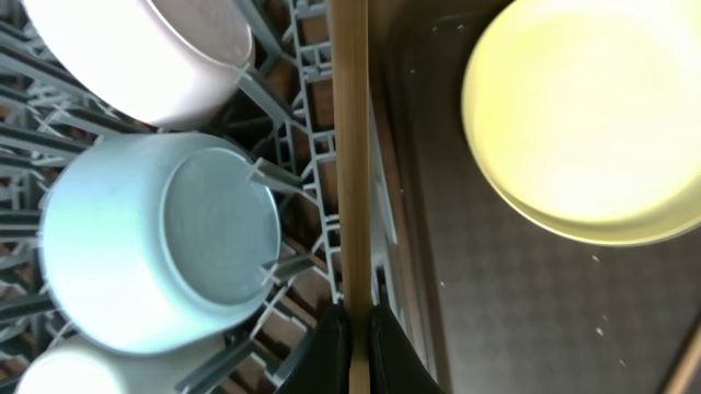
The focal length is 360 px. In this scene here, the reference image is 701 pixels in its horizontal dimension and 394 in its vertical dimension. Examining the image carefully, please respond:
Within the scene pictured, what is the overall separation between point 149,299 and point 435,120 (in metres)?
0.210

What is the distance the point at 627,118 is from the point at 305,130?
0.228m

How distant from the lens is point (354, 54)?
0.068 metres

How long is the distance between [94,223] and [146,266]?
0.089 ft

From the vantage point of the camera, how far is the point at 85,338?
0.550 ft

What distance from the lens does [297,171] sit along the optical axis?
25.6 cm

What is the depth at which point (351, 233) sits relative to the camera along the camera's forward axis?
0.082m

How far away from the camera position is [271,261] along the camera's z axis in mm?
202

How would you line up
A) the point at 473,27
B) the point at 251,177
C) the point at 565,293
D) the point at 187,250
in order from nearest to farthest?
the point at 187,250 → the point at 251,177 → the point at 565,293 → the point at 473,27

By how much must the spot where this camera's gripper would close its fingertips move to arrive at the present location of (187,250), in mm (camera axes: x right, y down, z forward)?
(-71, -11, 59)

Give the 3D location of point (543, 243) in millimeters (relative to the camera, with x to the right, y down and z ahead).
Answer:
(133, 32, 247)

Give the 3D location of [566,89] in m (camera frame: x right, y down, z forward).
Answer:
(0.154, -0.078, 0.253)

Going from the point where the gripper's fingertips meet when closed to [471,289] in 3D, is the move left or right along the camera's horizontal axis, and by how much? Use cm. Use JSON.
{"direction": "right", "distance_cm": 8.4}

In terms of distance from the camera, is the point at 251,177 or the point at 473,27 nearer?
the point at 251,177

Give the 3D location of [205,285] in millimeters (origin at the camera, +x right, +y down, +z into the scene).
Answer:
(-66, 39, 159)

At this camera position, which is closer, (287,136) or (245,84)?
(245,84)

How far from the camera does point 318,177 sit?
25.1 centimetres

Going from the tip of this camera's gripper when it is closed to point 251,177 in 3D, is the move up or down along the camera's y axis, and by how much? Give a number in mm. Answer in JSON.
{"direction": "up", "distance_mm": 44}

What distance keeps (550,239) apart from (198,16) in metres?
0.258

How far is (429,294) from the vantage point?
0.251m

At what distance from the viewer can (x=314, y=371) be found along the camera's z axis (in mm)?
62

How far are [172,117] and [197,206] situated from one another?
0.066 meters

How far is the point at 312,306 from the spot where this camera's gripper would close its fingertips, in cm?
16.7

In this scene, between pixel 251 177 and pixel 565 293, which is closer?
pixel 251 177

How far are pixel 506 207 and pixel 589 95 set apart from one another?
10.0 centimetres

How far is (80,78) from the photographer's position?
0.165 m

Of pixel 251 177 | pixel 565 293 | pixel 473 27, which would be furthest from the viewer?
pixel 473 27
